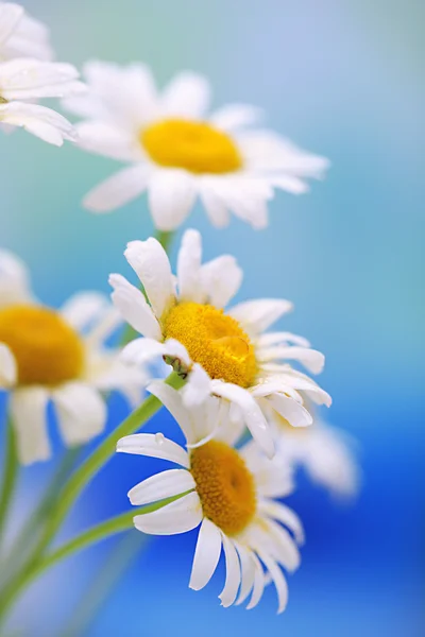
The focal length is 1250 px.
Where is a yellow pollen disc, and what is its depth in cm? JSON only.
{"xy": [190, 147], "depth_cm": 20.9}
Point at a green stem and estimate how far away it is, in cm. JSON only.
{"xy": [99, 461], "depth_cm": 16.5}
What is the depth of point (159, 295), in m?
0.162
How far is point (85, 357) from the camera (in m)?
0.208
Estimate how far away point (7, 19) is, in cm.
16.9
